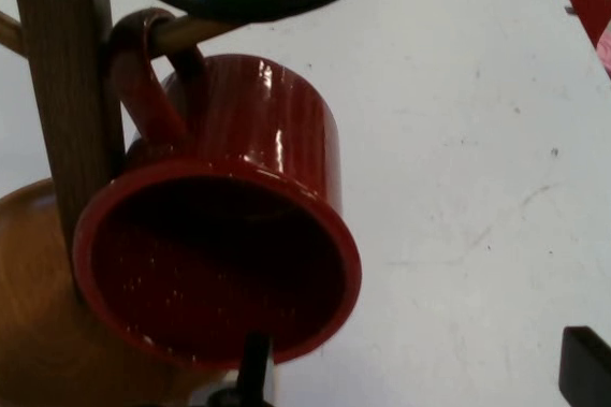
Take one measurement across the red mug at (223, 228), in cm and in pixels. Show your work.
Actual size: about 12.2 cm
Edges: (199, 366), (253, 57)
Size in the image = sqrt((253 - 199)^2 + (366 - 57)^2) = 314 px
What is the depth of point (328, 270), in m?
0.252
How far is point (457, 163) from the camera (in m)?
0.425
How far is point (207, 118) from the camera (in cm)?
22.0
